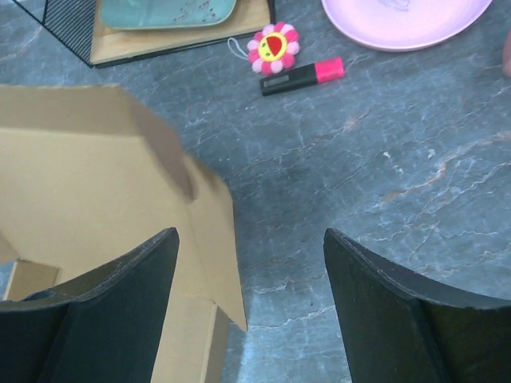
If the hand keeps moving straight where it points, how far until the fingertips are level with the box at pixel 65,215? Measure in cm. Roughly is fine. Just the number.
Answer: 9
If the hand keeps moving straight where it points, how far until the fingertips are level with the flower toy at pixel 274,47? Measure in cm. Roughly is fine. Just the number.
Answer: 32
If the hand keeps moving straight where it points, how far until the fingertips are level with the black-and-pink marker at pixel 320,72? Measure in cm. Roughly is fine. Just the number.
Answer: 28
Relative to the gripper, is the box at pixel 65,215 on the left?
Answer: yep
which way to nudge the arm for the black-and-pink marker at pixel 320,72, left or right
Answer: right
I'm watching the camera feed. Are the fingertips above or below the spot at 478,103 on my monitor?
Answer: below
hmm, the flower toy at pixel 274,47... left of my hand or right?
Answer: right
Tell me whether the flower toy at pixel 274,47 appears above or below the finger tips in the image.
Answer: above
